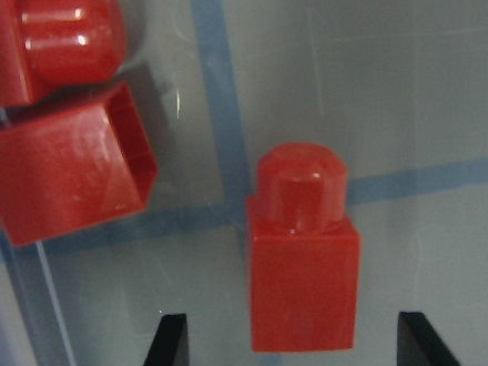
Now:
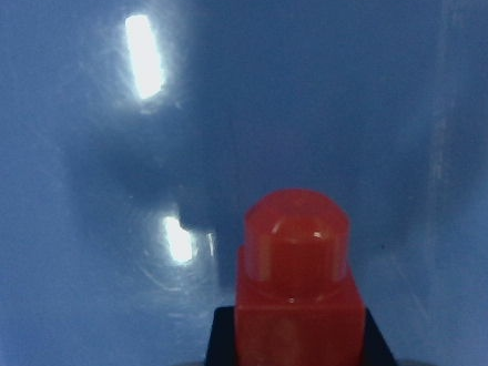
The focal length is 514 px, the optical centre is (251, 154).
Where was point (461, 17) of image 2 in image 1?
out of view
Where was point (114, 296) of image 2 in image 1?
out of view
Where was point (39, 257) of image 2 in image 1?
out of view
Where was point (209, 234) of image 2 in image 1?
out of view
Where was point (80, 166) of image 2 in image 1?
out of view
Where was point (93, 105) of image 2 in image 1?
out of view
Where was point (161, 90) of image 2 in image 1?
out of view
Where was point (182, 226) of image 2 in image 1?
out of view
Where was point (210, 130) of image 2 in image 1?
out of view
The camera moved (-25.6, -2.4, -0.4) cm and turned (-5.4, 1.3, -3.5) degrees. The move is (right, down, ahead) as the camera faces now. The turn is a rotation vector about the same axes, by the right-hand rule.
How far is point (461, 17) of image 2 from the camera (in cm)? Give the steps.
In image 1: out of view, so can't triangulate
Estimated depth ≈ 14.0 cm
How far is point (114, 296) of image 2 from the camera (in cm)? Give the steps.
In image 1: out of view, so can't triangulate
Estimated depth ≈ 16.5 cm
